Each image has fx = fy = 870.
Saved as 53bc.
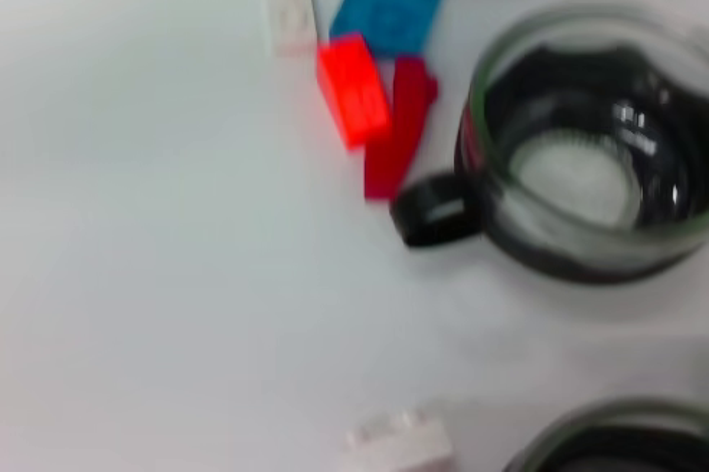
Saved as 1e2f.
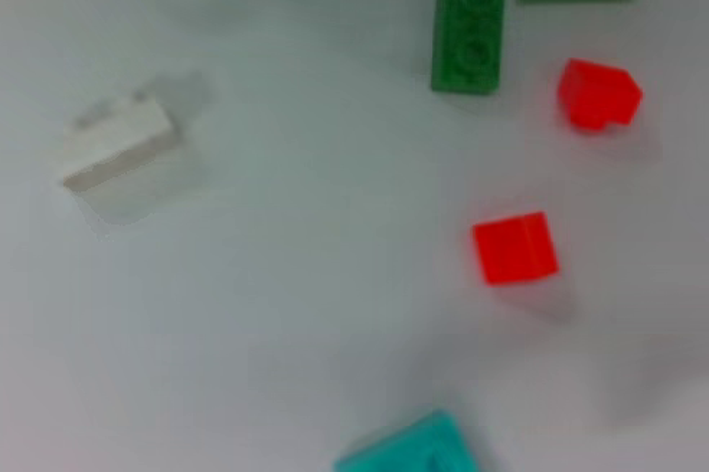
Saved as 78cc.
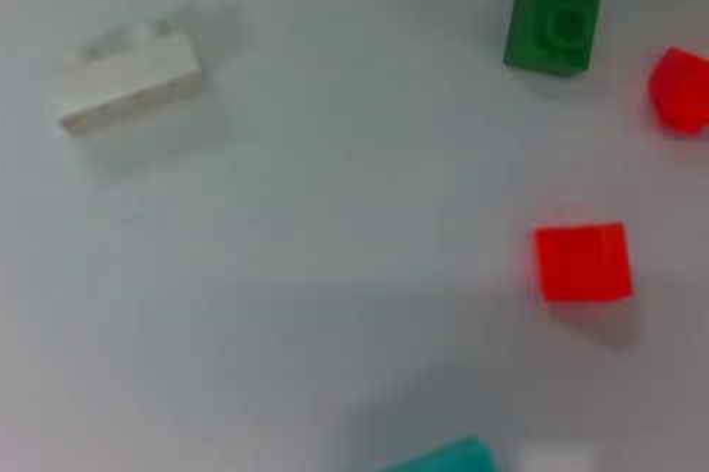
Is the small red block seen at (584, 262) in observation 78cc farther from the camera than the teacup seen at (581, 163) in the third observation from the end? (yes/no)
No
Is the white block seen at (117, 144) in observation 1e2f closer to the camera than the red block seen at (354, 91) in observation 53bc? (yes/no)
Yes
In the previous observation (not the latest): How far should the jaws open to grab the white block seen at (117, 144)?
1.6 cm
